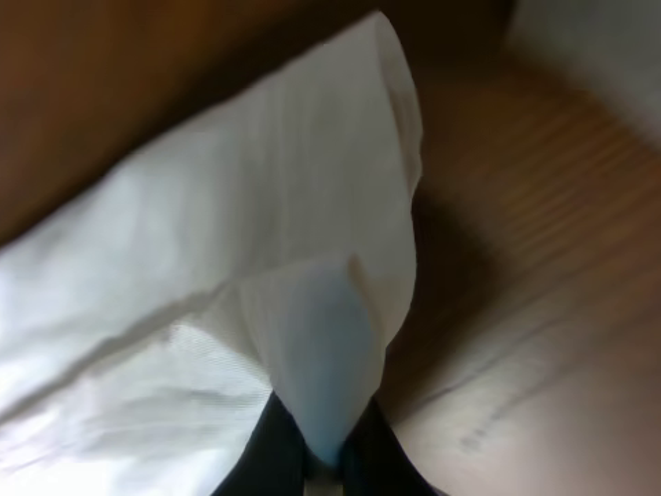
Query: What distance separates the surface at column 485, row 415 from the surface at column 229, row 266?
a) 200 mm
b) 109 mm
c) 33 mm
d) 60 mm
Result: b)
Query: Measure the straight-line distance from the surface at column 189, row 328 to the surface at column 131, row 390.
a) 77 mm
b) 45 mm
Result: b)
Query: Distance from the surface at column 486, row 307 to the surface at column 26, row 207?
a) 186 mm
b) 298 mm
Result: a)
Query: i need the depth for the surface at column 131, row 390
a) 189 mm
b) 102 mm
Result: a)
